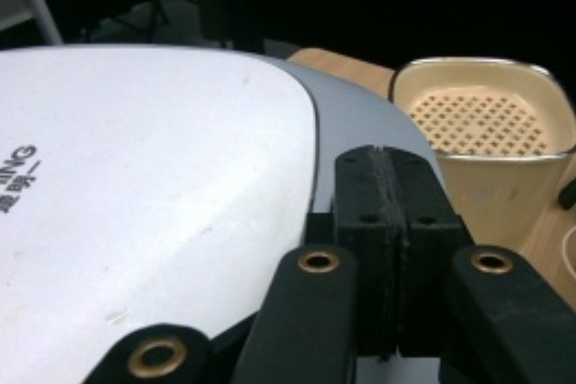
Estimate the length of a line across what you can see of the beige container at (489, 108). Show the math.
Real span ≈ 15.1 cm
Edge pixels: (454, 57), (542, 206)
Span in the image = √((542 − 454)² + (206 − 57)²) = 173 px
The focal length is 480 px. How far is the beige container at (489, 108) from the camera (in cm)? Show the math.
Distance = focal length × real span ÷ span in the image = 480 × 15.1 ÷ 173 = 41.9 cm
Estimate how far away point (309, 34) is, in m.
1.626
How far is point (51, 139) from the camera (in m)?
0.138
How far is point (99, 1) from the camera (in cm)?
206.3
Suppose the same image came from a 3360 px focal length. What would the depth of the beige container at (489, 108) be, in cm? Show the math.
Distance = focal length × real span ÷ span in the image = 3360 × 15.1 ÷ 173 = 293.3 cm
